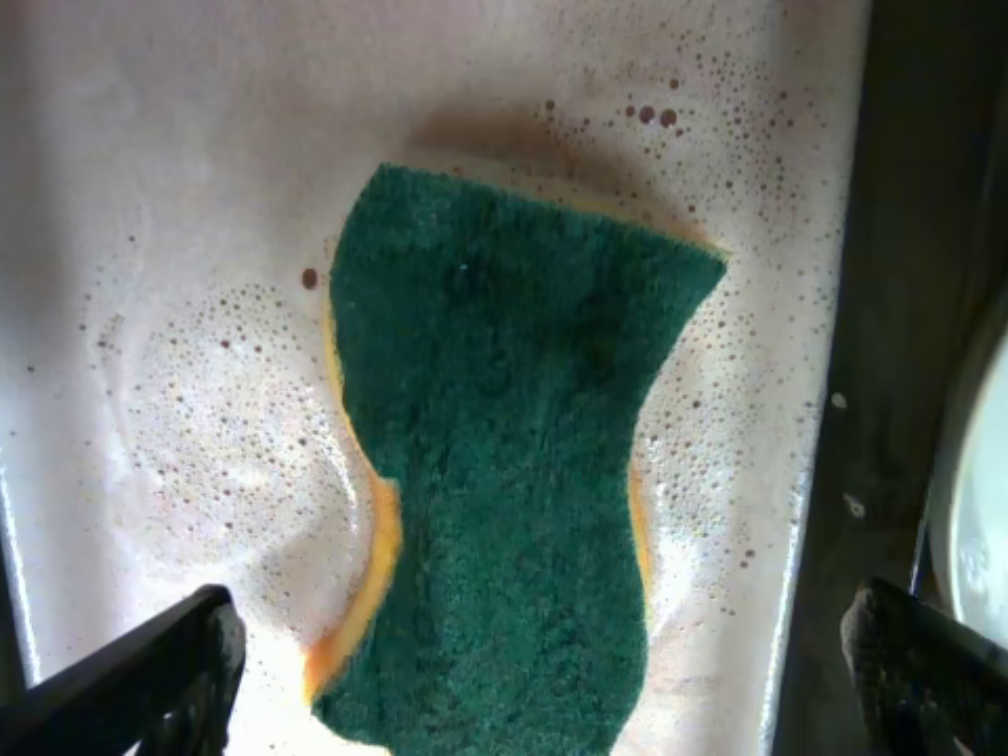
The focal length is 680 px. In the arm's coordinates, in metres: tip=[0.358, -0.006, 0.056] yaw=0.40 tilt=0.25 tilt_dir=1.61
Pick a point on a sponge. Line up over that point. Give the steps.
Sponge: pixel (507, 463)
Where the gripper would land: (529, 523)
Error right in the image ~ -0.003 m
Error up in the image ~ 0.012 m
Image right, in the arm's axes = (cos(yaw), sin(yaw)) = (cos(0.40), sin(0.40)) = (0.921, 0.389)
Image up, in the arm's axes = (-sin(yaw), cos(yaw)) = (-0.389, 0.921)
Move = error right * image right + error up * image up = -0.003 * (0.921, 0.389) + 0.012 * (-0.389, 0.921) = (-0.007, 0.010) m
Goal = tip + move = (0.358, -0.006) + (-0.007, 0.010) = (0.351, 0.004) m
Distance to move = sqrt((-0.007)**2 + 0.010**2) = 0.012 m
Lined up before moving (within 0.02 m)? 0.012 < 0.02, so yes
